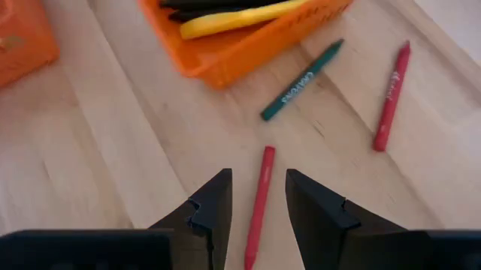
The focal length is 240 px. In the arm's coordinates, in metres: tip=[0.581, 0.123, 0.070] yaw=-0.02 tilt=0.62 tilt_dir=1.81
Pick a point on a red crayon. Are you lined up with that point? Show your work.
Red crayon: at (258, 196)
Where the gripper would land if it went straight down: (269, 184)
Gap right in the picture ≈ -0.008 m
Gap up in the picture ≈ -0.009 m
Picture right, in the arm's axes = (cos(yaw), sin(yaw)) = (cos(-0.02), sin(-0.02)) = (1.000, -0.020)
Picture up, in the arm's axes = (-sin(yaw), cos(yaw)) = (0.020, 1.000)
Move = gap right × picture right + gap up × picture up = -0.008 × (1.000, -0.020) + (-0.009) × (0.020, 1.000) = (-0.008, -0.009) m
Goal = tip + move = (0.581, 0.123) + (-0.008, -0.009) = (0.573, 0.114) m
Distance to move = √((-0.008)² + (-0.009)²) = 0.012 m
Lined up (within 0.02 m)? 0.012 < 0.02, so yes
